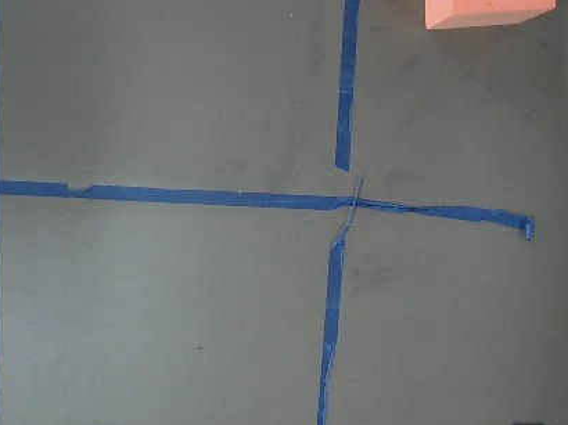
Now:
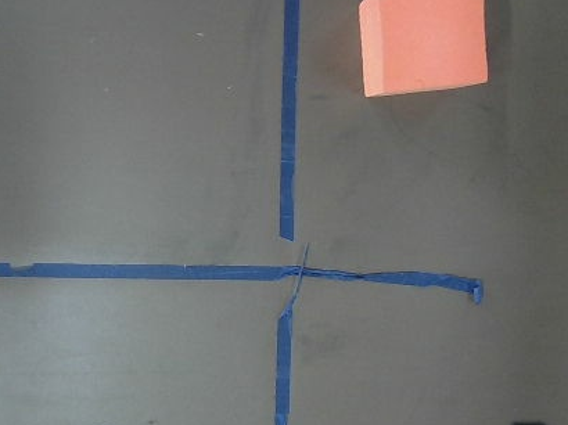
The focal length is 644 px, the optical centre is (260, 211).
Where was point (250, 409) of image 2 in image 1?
[298, 338]
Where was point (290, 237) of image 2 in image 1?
[345, 167]
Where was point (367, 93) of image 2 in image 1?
[429, 24]
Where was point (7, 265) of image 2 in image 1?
[65, 185]
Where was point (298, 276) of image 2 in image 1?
[352, 206]
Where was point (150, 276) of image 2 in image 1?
[205, 201]
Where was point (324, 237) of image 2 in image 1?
[379, 168]
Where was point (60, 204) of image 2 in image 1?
[120, 126]
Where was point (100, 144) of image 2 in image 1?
[162, 68]
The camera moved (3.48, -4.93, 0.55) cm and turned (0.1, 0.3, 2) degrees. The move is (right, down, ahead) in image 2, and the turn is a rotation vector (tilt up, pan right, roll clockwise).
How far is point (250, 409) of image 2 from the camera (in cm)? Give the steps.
In image 1: (298, 338)
Lens distortion: small
With the camera's turn undone = (298, 338) rotated by (-0.1, -0.3, -2) degrees = (299, 338)
Disparity in y = 338 - 409 = -71 px
Pixels from centre = 338 - 211 = 127 px
Depth = (focal length · move down - pixels from centre · move ahead) / disparity = (644 · (-4.93) - 127 · 0.55) / (-71) = (-3174.92 - 69.85) / (-71) = -3244.77 / (-71) = 45.7 cm
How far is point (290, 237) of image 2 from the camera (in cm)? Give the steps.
In image 1: (345, 167)
Lens distortion: small
With the camera's turn undone = (345, 167) rotated by (-0.1, -0.3, -2) degrees = (340, 165)
Disparity in y = 165 - 237 = -72 px
Pixels from centre = 165 - 211 = -46 px
Depth = (focal length · move down - pixels from centre · move ahead) / disparity = (644 · (-4.93) - (-46) · 0.55) / (-72) = (-3174.92 - (-25.3)) / (-72) = -3149.62 / (-72) = 43.7 cm
